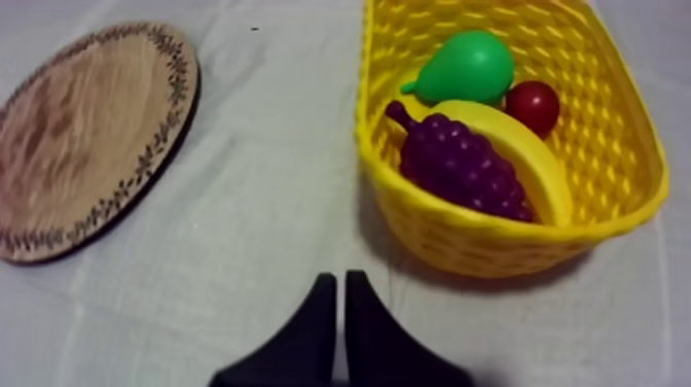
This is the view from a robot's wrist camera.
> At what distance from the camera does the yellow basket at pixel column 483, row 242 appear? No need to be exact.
17 centimeters
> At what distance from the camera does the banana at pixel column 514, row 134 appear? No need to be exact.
27 centimeters
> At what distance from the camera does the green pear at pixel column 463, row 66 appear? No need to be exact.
28 centimeters
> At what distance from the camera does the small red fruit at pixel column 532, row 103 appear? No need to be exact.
28 centimeters
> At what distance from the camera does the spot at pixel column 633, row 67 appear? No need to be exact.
36 centimeters
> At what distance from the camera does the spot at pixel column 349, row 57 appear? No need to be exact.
35 centimeters
